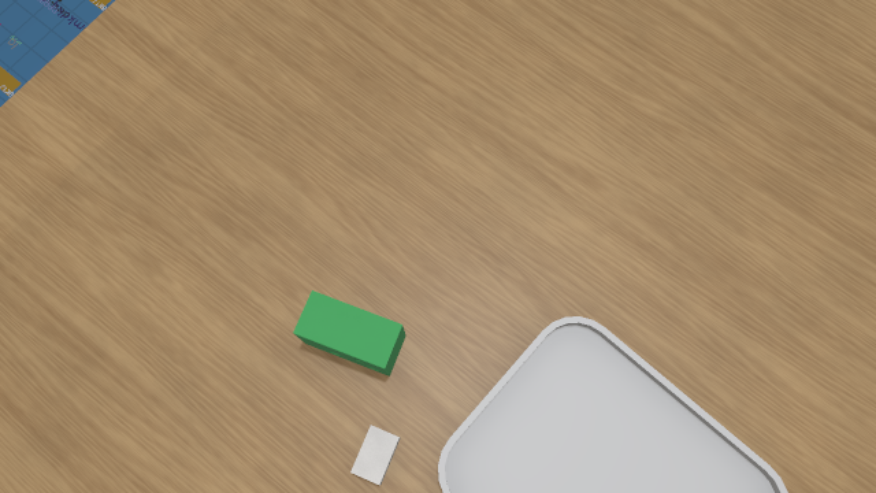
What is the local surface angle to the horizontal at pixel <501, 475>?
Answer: 0 degrees
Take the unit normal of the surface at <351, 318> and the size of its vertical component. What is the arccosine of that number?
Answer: 0 degrees
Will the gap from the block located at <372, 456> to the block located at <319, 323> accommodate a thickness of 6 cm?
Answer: Nope
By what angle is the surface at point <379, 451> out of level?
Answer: 0 degrees
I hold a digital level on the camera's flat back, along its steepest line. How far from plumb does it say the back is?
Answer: 73 degrees
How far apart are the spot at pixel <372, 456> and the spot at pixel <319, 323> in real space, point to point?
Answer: 11 cm
